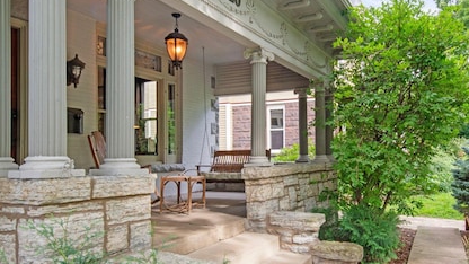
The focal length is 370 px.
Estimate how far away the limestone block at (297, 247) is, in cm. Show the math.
Edges: (279, 245), (309, 248)
Real span ≈ 32.1 cm
Apparent span = √((309 − 279)² + (248 − 245)²) = 30 px
Depth = focal length × real span ÷ apparent span = 370 × 32.1 ÷ 30 = 395.9 cm
